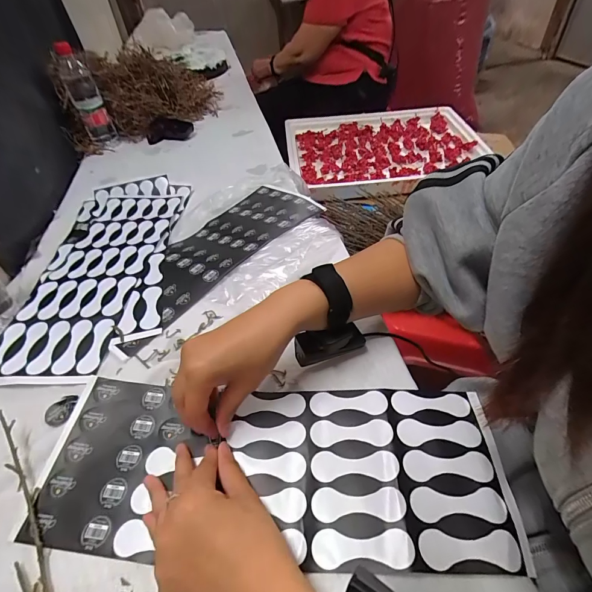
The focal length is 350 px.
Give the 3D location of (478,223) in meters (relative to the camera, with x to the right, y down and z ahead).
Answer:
(0.155, -0.061, 0.294)

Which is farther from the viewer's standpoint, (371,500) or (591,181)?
(371,500)

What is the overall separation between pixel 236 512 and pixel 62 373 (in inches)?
10.75

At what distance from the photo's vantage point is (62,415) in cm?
35.4

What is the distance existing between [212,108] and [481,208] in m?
0.940

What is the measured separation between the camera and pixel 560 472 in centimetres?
20.3

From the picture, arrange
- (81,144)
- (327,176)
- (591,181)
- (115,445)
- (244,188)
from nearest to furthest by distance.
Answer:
(591,181) < (115,445) < (244,188) < (81,144) < (327,176)

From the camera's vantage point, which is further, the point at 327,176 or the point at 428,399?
the point at 327,176

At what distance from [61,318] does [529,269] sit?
1.667 feet

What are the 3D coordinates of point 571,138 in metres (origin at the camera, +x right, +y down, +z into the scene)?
(0.175, -0.100, 0.220)

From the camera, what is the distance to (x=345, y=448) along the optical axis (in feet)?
1.028

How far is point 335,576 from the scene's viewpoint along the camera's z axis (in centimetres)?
25.2

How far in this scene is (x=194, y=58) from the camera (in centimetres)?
128.4

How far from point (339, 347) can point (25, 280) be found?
0.502 m

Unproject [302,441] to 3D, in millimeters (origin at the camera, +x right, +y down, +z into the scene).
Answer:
(6, 134, 318)

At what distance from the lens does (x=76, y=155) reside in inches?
33.39

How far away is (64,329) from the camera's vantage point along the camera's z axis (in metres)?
0.429

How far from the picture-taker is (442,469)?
0.966ft

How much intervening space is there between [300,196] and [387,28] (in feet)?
3.649

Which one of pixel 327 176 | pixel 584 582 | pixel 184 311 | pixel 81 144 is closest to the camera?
pixel 584 582

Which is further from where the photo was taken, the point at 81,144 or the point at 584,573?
the point at 81,144

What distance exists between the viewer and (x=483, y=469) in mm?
293

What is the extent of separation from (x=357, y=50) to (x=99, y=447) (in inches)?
58.04
